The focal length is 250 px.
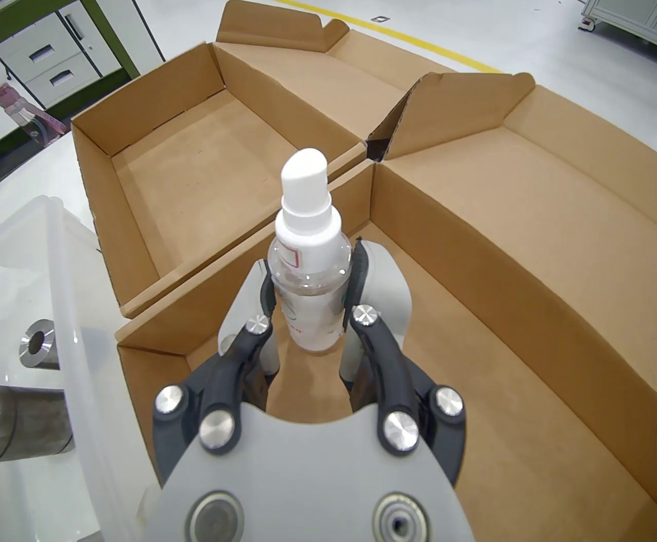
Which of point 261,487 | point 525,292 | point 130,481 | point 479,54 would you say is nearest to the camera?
point 261,487

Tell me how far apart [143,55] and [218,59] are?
5.109ft

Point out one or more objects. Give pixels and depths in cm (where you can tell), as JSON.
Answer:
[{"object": "metal bush", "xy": [38, 335]}, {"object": "bottle", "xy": [308, 247], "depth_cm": 8.9}]

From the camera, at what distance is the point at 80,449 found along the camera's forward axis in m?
0.092

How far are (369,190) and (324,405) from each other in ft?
0.545

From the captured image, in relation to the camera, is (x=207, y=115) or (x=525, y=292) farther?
(x=207, y=115)

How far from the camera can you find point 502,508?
133mm

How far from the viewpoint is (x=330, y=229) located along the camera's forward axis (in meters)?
0.091

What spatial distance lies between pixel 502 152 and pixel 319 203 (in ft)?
0.748

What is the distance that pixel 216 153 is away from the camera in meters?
0.307

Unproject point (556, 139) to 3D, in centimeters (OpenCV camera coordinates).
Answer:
(24.2, -12.6, 23.6)

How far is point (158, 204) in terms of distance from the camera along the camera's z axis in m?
0.283

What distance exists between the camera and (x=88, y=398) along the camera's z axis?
4.09 inches

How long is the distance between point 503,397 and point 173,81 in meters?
0.507

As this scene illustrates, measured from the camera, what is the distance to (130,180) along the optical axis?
1.016 feet

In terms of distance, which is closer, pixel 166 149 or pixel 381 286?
pixel 381 286

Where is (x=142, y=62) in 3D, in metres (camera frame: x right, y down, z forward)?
(-1.028, -1.125, 1.290)

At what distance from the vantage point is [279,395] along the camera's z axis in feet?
0.588
